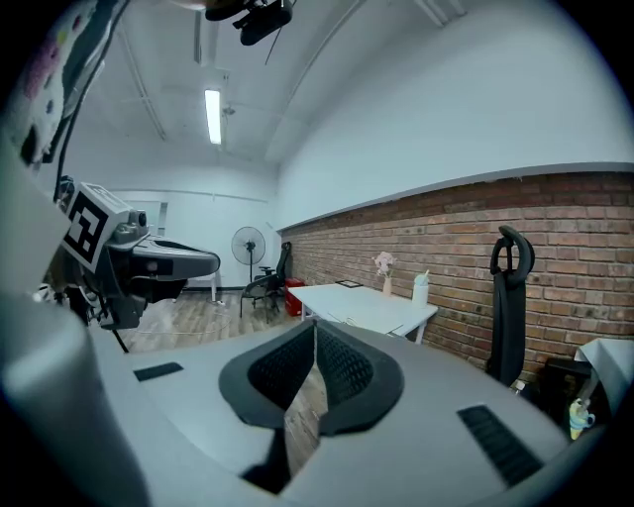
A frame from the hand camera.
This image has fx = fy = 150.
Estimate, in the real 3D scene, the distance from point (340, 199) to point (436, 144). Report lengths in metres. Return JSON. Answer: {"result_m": 0.9}
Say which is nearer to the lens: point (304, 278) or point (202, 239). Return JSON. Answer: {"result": "point (304, 278)"}
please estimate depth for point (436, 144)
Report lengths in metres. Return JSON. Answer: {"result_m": 0.6}
